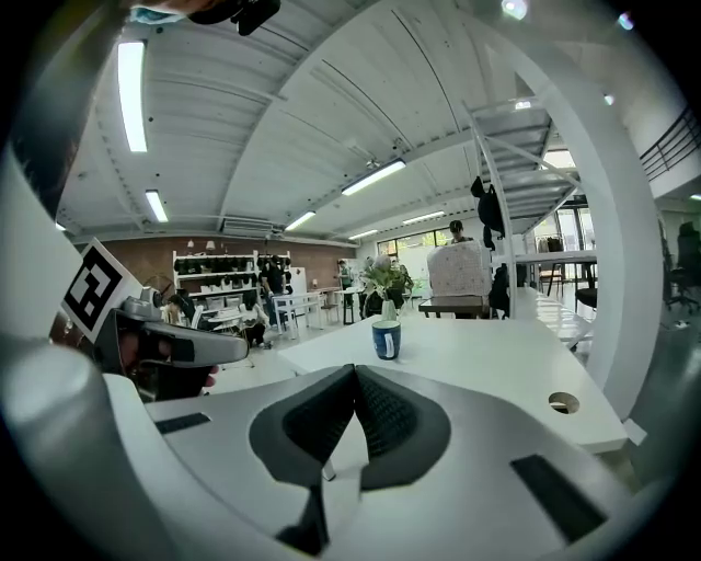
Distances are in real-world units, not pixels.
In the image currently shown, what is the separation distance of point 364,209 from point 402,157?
2574 mm

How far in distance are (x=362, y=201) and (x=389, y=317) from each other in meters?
4.433

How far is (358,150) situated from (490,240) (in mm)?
2423

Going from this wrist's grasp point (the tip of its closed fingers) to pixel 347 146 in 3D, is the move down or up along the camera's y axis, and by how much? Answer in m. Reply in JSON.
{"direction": "up", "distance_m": 1.885}

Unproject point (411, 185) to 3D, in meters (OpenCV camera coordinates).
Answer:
(1.459, -2.371, 3.630)

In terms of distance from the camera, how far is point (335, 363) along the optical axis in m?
0.458

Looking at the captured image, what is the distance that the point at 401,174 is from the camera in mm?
3159

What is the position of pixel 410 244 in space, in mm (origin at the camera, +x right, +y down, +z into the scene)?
(1890, -1201, 5159)

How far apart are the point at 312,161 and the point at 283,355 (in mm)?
3130

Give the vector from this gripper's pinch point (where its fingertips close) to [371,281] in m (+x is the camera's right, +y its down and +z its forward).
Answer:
(0.088, -0.056, 0.567)

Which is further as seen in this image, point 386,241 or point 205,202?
point 386,241

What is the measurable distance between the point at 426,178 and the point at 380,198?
4.529 feet

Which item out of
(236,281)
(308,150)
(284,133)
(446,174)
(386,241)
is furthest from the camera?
(386,241)

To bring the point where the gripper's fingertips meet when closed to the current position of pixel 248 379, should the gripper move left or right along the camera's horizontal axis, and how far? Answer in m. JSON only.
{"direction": "left", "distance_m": 1.298}

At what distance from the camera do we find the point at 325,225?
5579mm

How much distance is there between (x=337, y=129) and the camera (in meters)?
1.856

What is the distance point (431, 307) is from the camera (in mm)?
1663

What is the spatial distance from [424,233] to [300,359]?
17.508ft

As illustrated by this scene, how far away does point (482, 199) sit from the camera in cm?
71.8

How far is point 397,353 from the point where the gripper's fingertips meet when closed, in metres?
0.392

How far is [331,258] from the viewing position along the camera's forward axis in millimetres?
6067

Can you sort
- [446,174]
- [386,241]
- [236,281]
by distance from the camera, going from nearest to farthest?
[446,174], [236,281], [386,241]

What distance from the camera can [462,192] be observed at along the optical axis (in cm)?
365.4

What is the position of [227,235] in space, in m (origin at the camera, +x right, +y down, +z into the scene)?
(-3.733, -1.402, 4.186)

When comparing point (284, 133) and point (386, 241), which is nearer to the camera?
point (284, 133)

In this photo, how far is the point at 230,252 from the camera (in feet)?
13.785
